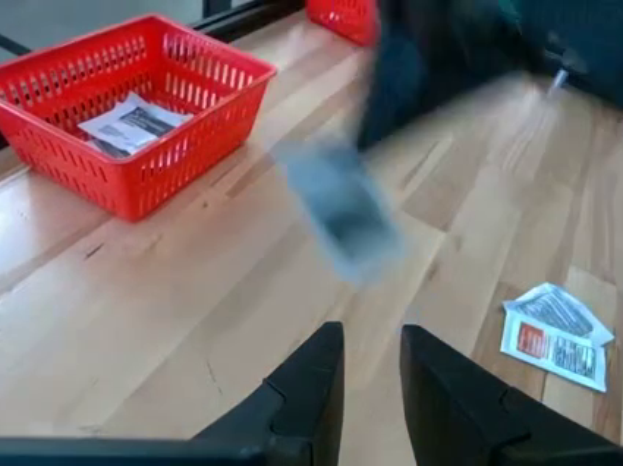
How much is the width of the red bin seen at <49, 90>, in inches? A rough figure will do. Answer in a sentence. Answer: The real-world width of the red bin seen at <49, 90> is close to 6 inches.
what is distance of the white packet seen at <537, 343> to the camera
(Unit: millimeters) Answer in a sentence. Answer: In this image, the depth of the white packet seen at <537, 343> is roughly 285 millimeters.
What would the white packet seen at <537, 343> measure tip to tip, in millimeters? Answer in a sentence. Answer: The physical length of the white packet seen at <537, 343> comes to roughly 64 millimeters.
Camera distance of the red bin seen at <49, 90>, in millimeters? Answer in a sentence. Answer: The camera is separated from the red bin seen at <49, 90> by 301 millimeters.
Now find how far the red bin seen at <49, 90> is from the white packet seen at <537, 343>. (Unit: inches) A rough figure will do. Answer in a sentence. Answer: The segment joining the white packet seen at <537, 343> and the red bin seen at <49, 90> has a length of 14 inches.
